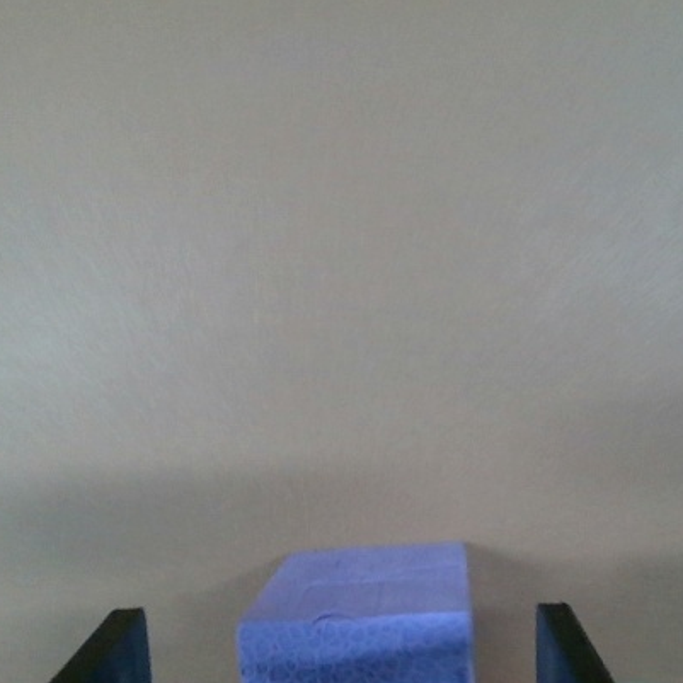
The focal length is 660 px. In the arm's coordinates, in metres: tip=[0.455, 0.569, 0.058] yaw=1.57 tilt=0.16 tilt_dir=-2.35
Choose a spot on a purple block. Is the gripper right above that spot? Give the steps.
Purple block: pixel (360, 661)
Spot straight below the gripper: (345, 613)
Offset right in the image ~ 0.006 m
Offset up in the image ~ -0.005 m
Image right, in the arm's axes = (cos(yaw), sin(yaw)) = (cos(1.57), sin(1.57)) = (0.001, 1.000)
Image up, in the arm's axes = (-sin(yaw), cos(yaw)) = (-1.000, 0.001)
Move = offset right * image right + offset up * image up = 0.006 * (0.001, 1.000) + (-0.005) * (-1.000, 0.001) = (0.005, 0.006) m
New position = tip + move = (0.455, 0.569) + (0.005, 0.006) = (0.460, 0.575) m
Length of the move = sqrt(0.005**2 + 0.006**2) = 0.008 m
Lined up (within 0.02 m)? 0.008 < 0.02, so yes
